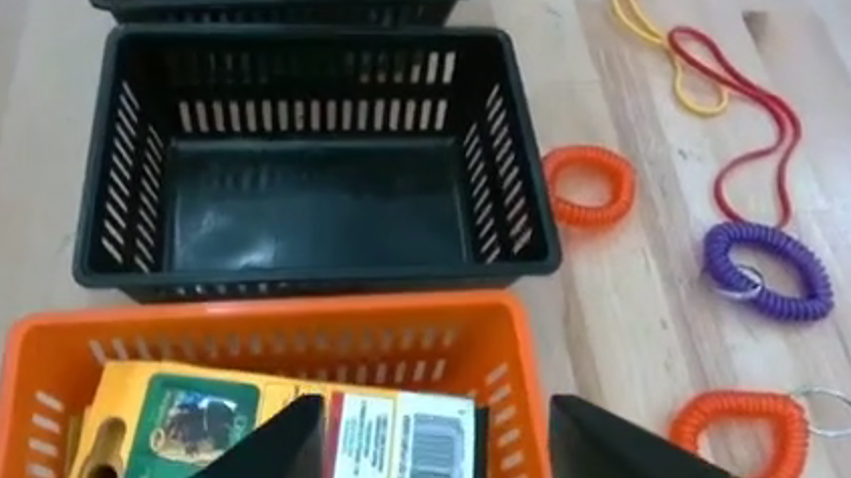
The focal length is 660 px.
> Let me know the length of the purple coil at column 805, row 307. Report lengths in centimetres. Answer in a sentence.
The actual length of the purple coil at column 805, row 307 is close to 5.8 cm.
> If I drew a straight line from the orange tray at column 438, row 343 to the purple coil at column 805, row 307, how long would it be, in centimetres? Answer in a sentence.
The orange tray at column 438, row 343 and the purple coil at column 805, row 307 sit about 16.6 cm from each other.
